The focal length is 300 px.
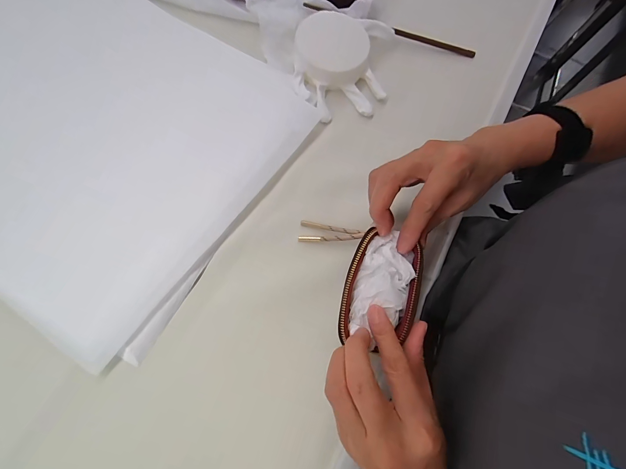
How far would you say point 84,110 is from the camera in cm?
37.9

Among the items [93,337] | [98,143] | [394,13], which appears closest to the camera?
[93,337]

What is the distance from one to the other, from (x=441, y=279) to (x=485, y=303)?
13.6cm

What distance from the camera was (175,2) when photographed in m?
0.41

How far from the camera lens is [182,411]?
0.32m

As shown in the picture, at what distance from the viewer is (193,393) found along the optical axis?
322 millimetres

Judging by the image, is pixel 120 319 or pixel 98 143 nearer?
pixel 120 319

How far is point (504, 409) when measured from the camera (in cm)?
16.2

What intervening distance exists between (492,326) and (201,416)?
29.0 centimetres

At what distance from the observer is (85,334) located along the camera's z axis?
29.7cm

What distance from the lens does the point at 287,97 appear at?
37.2 cm

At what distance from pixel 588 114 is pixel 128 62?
52.1cm

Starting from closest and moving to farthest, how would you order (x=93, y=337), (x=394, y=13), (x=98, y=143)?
1. (x=93, y=337)
2. (x=98, y=143)
3. (x=394, y=13)

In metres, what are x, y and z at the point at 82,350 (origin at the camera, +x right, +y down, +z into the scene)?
(-0.210, 0.105, 0.290)

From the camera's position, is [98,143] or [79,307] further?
[98,143]

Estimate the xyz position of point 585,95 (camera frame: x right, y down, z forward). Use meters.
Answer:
(0.265, -0.135, 0.281)

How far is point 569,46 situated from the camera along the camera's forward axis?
1.25 m

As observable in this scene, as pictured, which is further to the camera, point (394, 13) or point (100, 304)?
point (394, 13)

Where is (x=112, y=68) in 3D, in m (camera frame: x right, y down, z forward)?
(-0.255, -0.212, 0.388)

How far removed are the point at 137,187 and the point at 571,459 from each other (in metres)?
0.43

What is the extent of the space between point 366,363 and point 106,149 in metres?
0.38

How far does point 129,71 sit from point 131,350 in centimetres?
33.9

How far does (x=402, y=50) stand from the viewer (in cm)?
41.4
